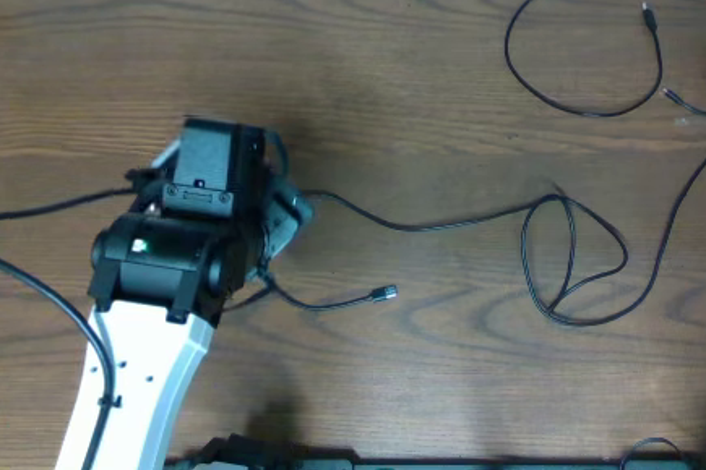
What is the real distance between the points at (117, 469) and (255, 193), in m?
0.21
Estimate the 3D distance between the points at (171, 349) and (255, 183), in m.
0.15
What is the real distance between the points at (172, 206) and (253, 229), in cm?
9.1
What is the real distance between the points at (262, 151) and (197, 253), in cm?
12.0
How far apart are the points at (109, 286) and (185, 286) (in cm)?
4.7
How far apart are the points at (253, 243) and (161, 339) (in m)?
0.15
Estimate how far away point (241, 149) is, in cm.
53.7
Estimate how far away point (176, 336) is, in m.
0.44
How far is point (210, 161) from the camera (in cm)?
51.7
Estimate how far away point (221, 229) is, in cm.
48.1
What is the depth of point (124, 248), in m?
0.46
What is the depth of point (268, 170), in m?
0.67
